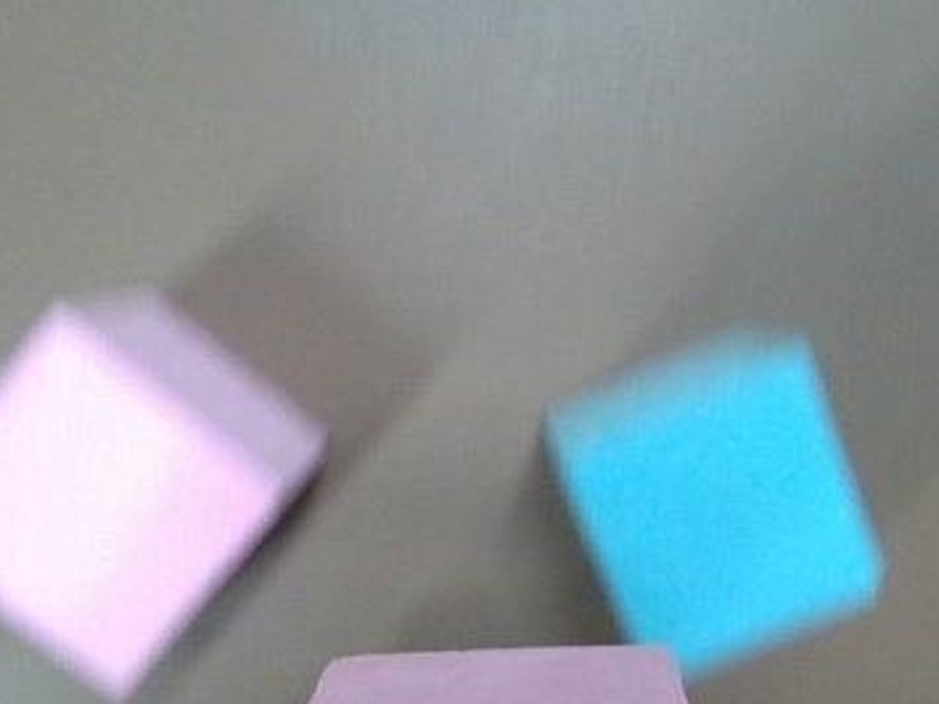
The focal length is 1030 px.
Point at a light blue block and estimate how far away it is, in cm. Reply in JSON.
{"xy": [704, 475], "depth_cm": 22.8}
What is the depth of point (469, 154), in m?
0.267
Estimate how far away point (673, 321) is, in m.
0.279
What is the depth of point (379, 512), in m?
0.287
